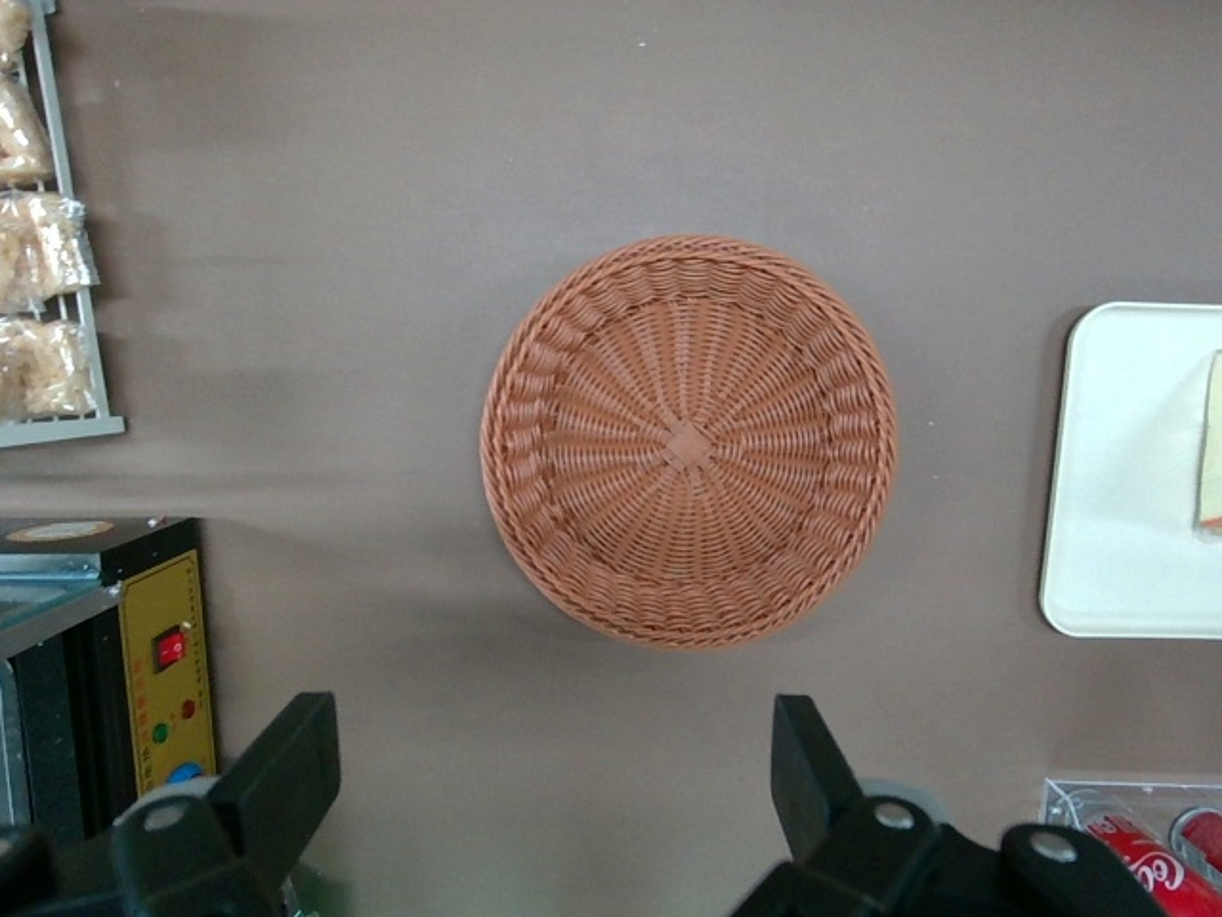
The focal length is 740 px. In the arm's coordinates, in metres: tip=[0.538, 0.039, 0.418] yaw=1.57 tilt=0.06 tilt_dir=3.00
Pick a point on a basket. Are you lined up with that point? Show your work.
Basket: pixel (688, 446)
Spot straight below the gripper: (593, 480)
Gap right in the picture ≈ 0.072 m
Gap up in the picture ≈ 0.025 m
Picture right, in the arm's axes = (cos(yaw), sin(yaw)) = (cos(1.57), sin(1.57)) = (0.001, 1.000)
Picture up, in the arm's axes = (-sin(yaw), cos(yaw)) = (-1.000, 0.001)
Move = gap right × picture right + gap up × picture up = 0.072 × (0.001, 1.000) + 0.025 × (-1.000, 0.001) = (-0.025, 0.072) m
Goal = tip + move = (0.538, 0.039) + (-0.025, 0.072) = (0.513, 0.111) m
Distance to move = √((-0.025)² + 0.072²) = 0.076 m
Lined up (within 0.02 m)? 0.076 ≥ 0.02, so no
